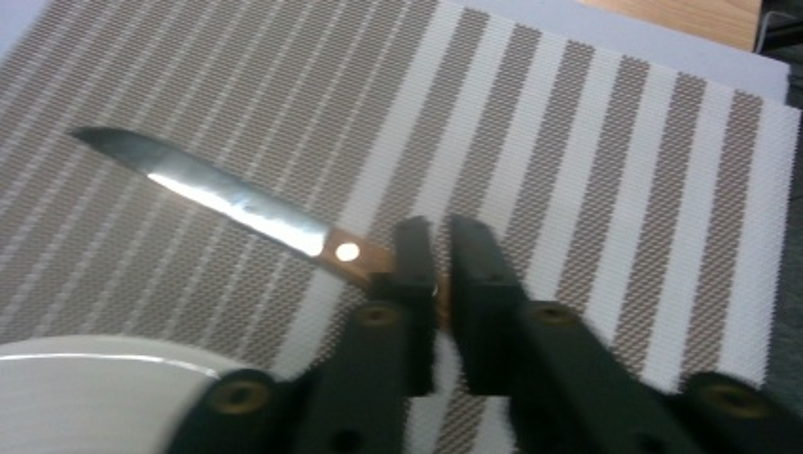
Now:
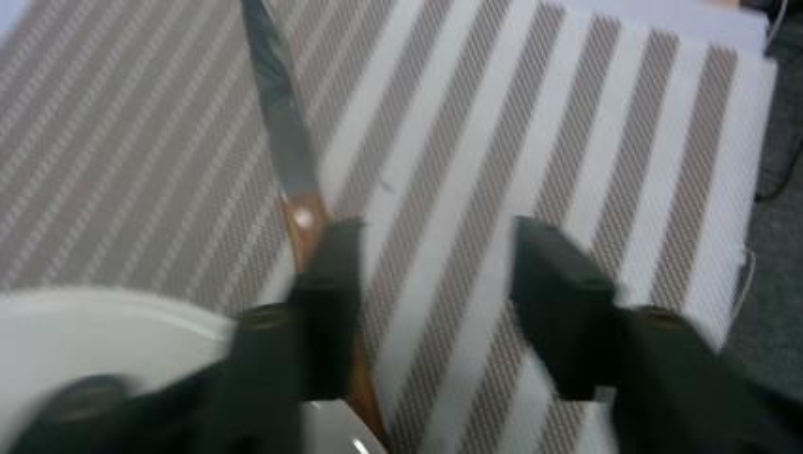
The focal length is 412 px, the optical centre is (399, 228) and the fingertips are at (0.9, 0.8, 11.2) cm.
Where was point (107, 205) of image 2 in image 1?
[109, 252]
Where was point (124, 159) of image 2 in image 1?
[124, 207]
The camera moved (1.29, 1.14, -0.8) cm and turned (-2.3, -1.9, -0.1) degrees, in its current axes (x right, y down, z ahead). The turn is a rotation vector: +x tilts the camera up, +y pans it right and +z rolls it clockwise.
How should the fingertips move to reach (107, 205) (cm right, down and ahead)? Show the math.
Same point in image 1: (109, 252)
Lens distortion: small
With the camera's turn undone = (109, 252) rotated by (2.3, 1.9, 0.1) degrees = (129, 235)
Parallax in y = 235 - 205 = 30 px
Pixels from centre = 235 - 228 = 7 px
Depth = (focal length * move down - pixels from centre * move ahead) / parallax = (412 * 1.14 - 7 * (-0.8)) / 30 = (469.68 - (-5.6)) / 30 = 475.28 / 30 = 15.8 cm
Right of the camera = (x - centre x) * depth / focal length = (107 - 399) * 15.8 / 412 = -11.2 cm
Down from the camera = (y - centre y) * depth / focal length = (205 - 228) * 15.8 / 412 = -0.9 cm
Offset = (right, down, depth) - fingertips = (-11.2, -0.9, 15.8) - (0.9, 0.8, 11.2) = (-12.1, -1.7, 4.6) cm
Would closing now pinch that exact spot? no
